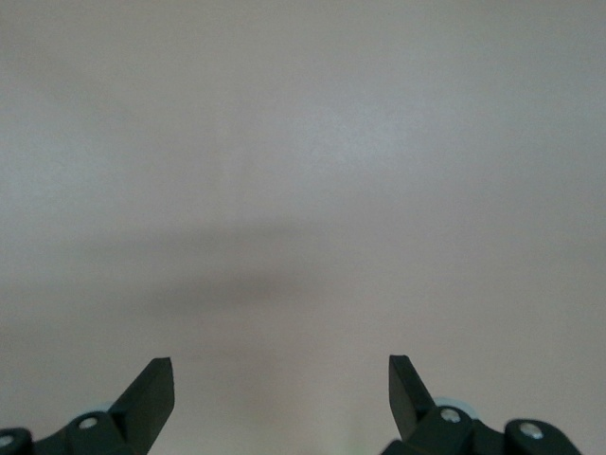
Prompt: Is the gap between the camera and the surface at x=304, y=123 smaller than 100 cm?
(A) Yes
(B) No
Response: (A) Yes

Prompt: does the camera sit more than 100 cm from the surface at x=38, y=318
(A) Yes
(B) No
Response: (B) No

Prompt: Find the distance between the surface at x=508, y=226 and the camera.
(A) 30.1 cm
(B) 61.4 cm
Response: (B) 61.4 cm

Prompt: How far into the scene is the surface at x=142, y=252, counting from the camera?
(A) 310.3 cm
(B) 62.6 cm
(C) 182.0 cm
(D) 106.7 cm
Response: (B) 62.6 cm

